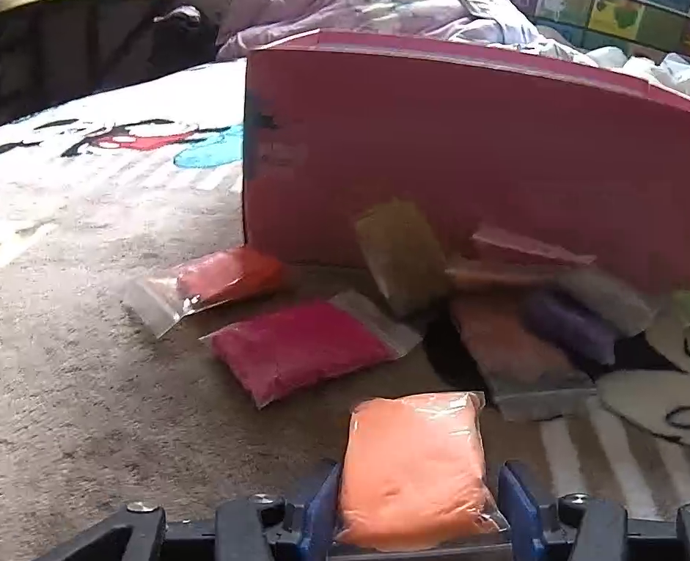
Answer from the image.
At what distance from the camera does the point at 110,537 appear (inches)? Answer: about 3.3 in
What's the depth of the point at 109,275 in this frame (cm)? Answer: about 25.6 cm
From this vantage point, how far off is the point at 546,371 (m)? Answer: about 0.196 m
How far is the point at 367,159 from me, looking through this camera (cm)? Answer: about 24.8 cm
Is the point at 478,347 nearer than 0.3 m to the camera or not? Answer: yes
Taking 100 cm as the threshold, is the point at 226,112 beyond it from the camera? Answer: no
